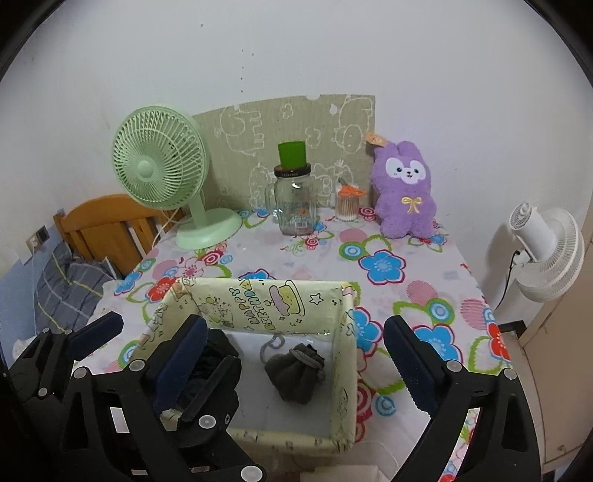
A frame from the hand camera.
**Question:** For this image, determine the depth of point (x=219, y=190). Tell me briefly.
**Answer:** Point (x=219, y=190) is at a depth of 59.8 centimetres.

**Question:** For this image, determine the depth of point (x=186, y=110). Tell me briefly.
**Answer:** Point (x=186, y=110) is at a depth of 46.2 centimetres.

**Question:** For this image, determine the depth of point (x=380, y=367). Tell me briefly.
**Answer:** Point (x=380, y=367) is at a depth of 23.2 centimetres.

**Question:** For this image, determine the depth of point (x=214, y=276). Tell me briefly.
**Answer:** Point (x=214, y=276) is at a depth of 39.9 centimetres.

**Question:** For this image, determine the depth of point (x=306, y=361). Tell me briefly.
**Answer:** Point (x=306, y=361) is at a depth of 20.6 centimetres.

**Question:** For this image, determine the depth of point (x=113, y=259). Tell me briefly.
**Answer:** Point (x=113, y=259) is at a depth of 80.4 centimetres.

